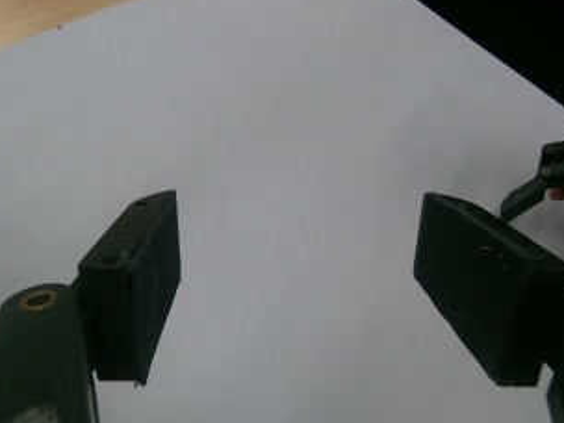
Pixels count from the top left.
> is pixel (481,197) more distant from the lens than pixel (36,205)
yes
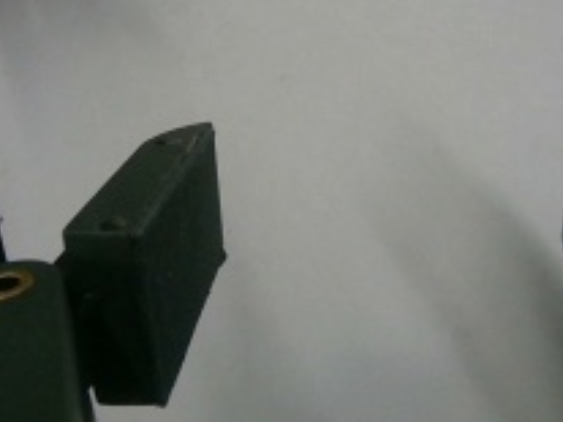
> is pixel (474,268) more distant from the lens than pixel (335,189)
no
